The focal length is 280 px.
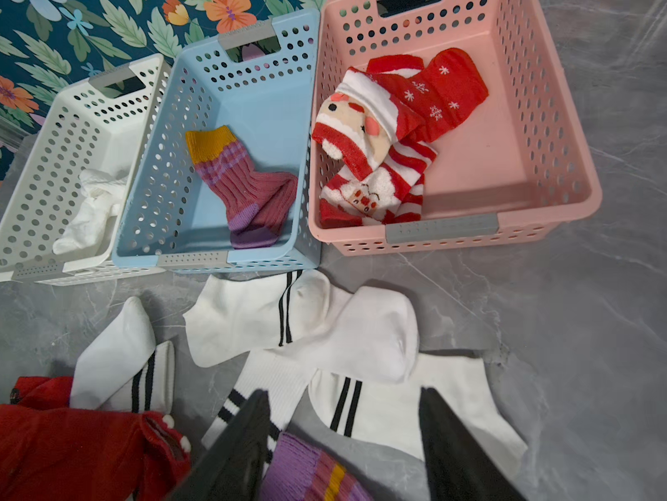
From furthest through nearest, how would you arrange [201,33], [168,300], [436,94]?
[201,33]
[168,300]
[436,94]

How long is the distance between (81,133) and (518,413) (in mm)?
675

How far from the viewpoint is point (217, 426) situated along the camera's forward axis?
290 mm

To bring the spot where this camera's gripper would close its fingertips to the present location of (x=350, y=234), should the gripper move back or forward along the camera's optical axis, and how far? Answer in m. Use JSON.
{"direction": "forward", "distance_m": 0.129}

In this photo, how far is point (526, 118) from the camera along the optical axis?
0.901ft

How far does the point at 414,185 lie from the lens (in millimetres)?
298

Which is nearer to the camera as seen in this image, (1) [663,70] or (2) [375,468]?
(2) [375,468]

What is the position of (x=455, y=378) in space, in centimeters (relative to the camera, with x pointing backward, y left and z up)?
(-24.2, -10.5, -10.2)

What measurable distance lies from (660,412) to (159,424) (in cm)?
43.0

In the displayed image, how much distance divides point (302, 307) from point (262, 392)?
0.637ft

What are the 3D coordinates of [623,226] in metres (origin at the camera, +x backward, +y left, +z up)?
(-0.246, -0.258, 0.020)

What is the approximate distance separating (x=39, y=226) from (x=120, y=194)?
0.397 ft

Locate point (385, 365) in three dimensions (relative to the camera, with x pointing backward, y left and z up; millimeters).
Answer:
(-258, -48, -97)

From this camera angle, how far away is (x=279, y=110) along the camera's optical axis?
403 millimetres

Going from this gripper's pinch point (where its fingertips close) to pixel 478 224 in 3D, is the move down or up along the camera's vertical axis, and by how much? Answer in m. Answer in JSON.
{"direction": "up", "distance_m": 0.066}

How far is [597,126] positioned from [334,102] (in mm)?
268

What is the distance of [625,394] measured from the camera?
0.212 meters

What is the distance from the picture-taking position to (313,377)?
0.280 meters

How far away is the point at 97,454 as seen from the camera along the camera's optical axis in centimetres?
29.0

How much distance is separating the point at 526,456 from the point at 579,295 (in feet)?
0.426

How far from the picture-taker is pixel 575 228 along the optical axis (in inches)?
10.09

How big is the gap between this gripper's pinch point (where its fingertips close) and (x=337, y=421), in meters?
0.190

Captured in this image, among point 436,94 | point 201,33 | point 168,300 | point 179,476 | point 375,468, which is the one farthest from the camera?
point 201,33

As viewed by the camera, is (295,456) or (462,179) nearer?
(295,456)

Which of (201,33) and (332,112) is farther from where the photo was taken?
(201,33)

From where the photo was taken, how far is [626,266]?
23.6 cm

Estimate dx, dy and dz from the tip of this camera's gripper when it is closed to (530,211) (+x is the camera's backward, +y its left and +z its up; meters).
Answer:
(-0.096, -0.135, 0.074)
